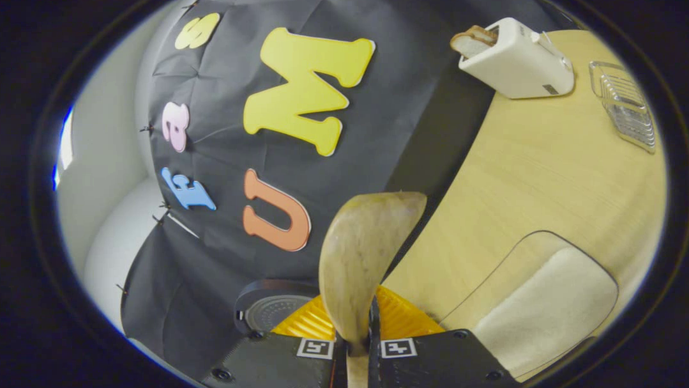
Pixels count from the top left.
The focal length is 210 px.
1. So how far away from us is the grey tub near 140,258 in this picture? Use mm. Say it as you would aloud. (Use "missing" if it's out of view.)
missing
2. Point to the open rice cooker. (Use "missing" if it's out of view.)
missing
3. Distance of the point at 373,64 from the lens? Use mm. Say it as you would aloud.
Four hundred fifteen millimetres.
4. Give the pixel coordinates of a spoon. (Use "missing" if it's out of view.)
364,255
